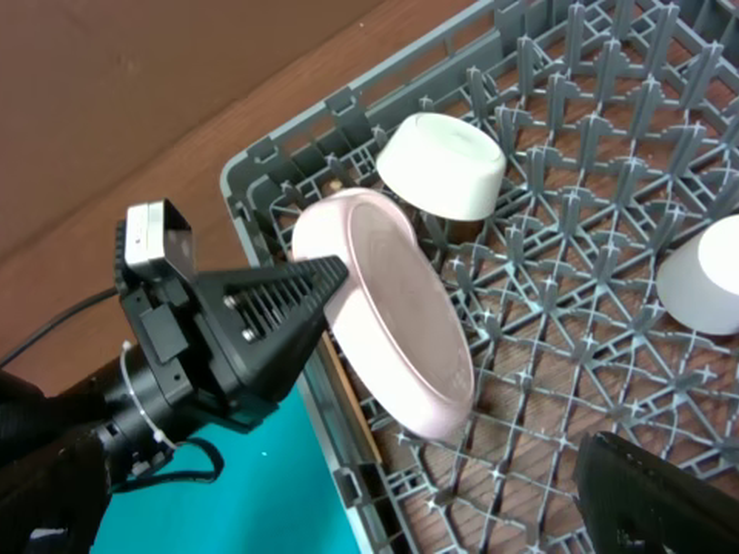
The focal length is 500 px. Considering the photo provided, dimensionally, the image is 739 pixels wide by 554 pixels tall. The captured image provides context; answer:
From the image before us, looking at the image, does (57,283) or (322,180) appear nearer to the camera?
(322,180)

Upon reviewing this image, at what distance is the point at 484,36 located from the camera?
0.512 metres

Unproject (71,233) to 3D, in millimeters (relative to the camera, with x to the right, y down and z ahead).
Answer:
(-439, -65, 709)

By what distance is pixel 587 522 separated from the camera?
95mm

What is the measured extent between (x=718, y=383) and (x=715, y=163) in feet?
0.642

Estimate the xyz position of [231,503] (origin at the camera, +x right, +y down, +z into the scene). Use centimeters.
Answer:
(-14.2, 23.3, 50.4)

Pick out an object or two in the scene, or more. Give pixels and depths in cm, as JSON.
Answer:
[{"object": "plate", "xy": [391, 314], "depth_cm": 30.0}, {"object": "white cup", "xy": [736, 276], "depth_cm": 34.0}, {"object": "white bowl", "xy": [441, 166], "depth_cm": 41.9}]

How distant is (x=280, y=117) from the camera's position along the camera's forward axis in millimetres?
651

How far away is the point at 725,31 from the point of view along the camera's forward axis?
466 mm

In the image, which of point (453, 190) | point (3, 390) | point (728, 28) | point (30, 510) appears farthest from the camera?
point (728, 28)

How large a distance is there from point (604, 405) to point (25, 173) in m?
0.723

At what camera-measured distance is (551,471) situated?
0.419 m

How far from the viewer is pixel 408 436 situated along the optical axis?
46.4 centimetres

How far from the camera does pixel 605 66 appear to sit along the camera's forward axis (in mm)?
487

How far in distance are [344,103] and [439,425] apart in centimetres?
34.9

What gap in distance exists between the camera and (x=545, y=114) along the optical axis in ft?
1.730

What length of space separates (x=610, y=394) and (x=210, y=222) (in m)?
0.486

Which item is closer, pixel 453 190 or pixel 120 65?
pixel 453 190
